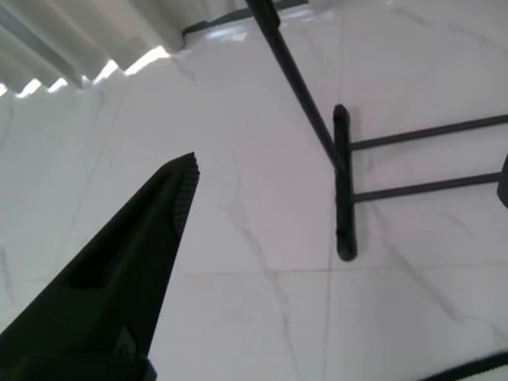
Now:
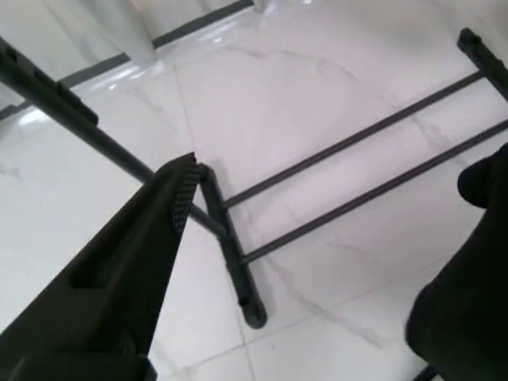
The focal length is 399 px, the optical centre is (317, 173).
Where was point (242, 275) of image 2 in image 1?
[348, 210]
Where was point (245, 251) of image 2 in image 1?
[355, 191]
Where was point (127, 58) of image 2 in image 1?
[306, 0]
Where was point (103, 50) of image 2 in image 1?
out of view
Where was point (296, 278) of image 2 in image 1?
[394, 230]
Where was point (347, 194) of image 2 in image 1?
[469, 170]
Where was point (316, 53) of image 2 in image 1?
[482, 31]
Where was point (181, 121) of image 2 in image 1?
[334, 66]
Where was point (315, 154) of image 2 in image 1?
[449, 126]
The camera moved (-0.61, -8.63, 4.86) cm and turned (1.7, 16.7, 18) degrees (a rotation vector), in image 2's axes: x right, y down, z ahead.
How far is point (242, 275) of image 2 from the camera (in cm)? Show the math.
Same point in image 1: (348, 210)
Lens distortion: small
Corrected for the turn = (348, 210) rotated by (-1.7, -16.7, -18) degrees = (244, 229)
Disparity in y = 229 - 275 = -46 px
Pixels from centre = 229 - 173 = 56 px
Depth = (focal length × move down - pixels from centre × move ahead) / disparity = (399 × (-8.63) - 56 × 4.86) / (-46) = (-3443.37 - 272.16) / (-46) = -3715.53 / (-46) = 80.8 cm
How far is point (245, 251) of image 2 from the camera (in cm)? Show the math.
Same point in image 1: (355, 191)
Lens distortion: small
Corrected for the turn = (355, 191) rotated by (-1.7, -16.7, -18) degrees = (245, 209)
Disparity in y = 209 - 251 = -42 px
Pixels from centre = 209 - 173 = 36 px
Depth = (focal length × move down - pixels from centre × move ahead) / disparity = (399 × (-8.63) - 36 × 4.86) / (-42) = (-3443.37 - 174.96) / (-42) = -3618.33 / (-42) = 86.2 cm
